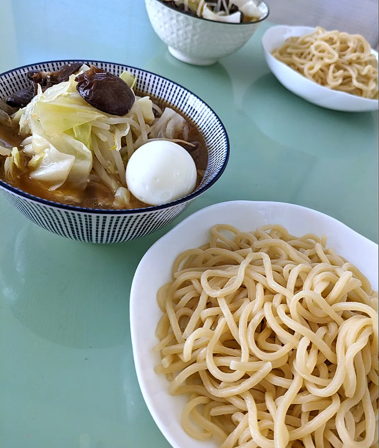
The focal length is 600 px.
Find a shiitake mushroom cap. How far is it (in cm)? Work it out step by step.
Position in the image: (105, 91)
Endpoints: (78, 76), (131, 107)
Size in pixels = sqrt((131 - 78)^2 + (107 - 76)^2) = 61 px
Actual size ≈ 4.6 cm
Depth = focal length * actual size / size in pixels = 600 * 4.6 / 61 = 45.2 cm
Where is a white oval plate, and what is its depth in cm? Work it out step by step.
Position in the image: (306, 83)
Endpoints: (262, 37), (369, 111)
Size in pixels = sqrt((369 - 262)^2 + (111 - 37)^2) = 130 px
Actual size ≈ 15.1 cm
Depth = focal length * actual size / size in pixels = 600 * 15.1 / 130 = 69.7 cm
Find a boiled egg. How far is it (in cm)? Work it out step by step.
Position in the image: (161, 172)
Endpoints: (127, 178), (195, 168)
Size in pixels = sqrt((195 - 127)^2 + (178 - 168)^2) = 69 px
Actual size ≈ 5.0 cm
Depth = focal length * actual size / size in pixels = 600 * 5.0 / 69 = 43.5 cm
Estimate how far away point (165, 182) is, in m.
0.435
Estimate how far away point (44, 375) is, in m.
0.399
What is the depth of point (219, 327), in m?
0.420
